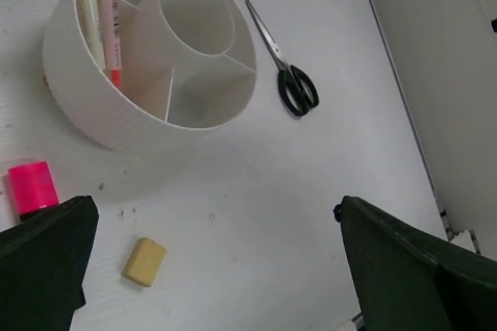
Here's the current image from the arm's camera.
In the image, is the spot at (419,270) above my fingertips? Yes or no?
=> no
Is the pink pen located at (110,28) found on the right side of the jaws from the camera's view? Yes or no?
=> no
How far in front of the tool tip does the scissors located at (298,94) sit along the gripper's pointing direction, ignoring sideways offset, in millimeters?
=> 296 mm
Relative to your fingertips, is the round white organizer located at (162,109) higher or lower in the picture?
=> higher
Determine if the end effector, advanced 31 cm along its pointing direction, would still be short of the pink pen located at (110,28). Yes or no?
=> no
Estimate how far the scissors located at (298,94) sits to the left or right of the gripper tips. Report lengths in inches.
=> 3.4 in right
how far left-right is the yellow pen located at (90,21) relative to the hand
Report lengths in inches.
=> 3.2 in left
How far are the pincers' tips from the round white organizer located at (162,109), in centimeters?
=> 13.3 cm
